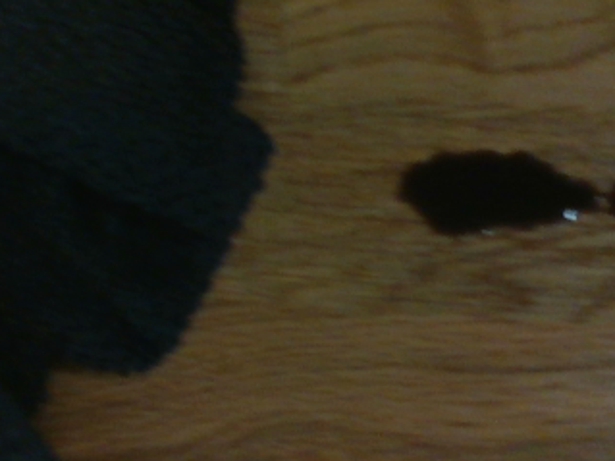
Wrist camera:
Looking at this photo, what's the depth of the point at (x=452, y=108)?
27.9cm
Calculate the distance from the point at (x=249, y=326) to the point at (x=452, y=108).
7.0cm
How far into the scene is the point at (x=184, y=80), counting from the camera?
27.0cm
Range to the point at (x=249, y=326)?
27.3cm
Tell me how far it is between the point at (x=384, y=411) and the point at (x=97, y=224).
7.9cm
